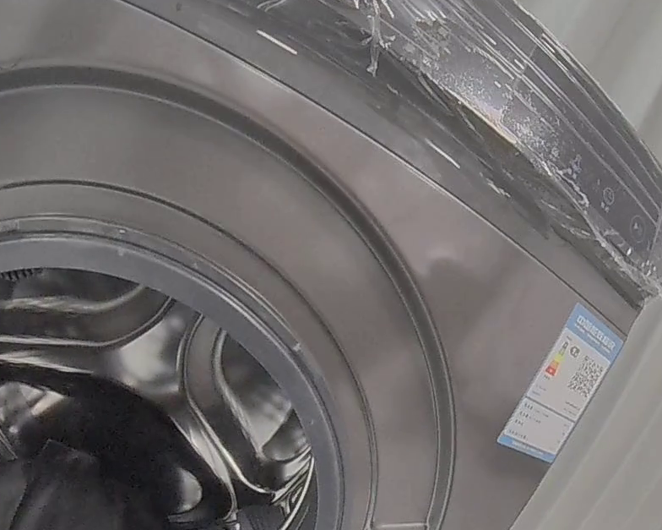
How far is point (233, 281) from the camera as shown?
0.217m

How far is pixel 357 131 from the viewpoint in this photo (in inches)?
8.42

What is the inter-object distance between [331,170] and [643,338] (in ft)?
3.097

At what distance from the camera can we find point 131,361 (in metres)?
0.483

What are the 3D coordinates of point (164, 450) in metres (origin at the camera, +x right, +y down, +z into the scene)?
(-0.216, 0.217, 0.510)

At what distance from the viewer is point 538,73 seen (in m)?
0.230

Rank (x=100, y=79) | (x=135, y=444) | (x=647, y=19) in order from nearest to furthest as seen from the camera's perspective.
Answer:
(x=100, y=79), (x=135, y=444), (x=647, y=19)

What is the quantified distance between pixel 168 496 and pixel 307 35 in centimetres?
54.9

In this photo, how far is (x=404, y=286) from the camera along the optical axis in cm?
23.2

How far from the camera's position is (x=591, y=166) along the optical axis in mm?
240

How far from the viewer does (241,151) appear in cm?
21.2

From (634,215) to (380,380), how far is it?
0.657ft

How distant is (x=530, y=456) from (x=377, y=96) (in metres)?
0.250

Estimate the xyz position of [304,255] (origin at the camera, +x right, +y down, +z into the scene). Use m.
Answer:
(-0.013, -0.005, 0.226)

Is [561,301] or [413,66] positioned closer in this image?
[413,66]

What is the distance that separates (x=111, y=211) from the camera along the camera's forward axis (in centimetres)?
20.6

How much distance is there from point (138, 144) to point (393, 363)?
0.170 m

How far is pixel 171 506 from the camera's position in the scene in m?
0.525

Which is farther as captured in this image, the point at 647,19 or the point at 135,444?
the point at 647,19

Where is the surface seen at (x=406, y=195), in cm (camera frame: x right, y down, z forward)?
(3.7, -3.5, 22.3)

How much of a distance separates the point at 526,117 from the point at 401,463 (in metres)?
0.217

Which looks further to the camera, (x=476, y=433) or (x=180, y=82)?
(x=476, y=433)

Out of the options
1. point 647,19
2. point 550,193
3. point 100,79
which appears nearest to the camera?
point 100,79
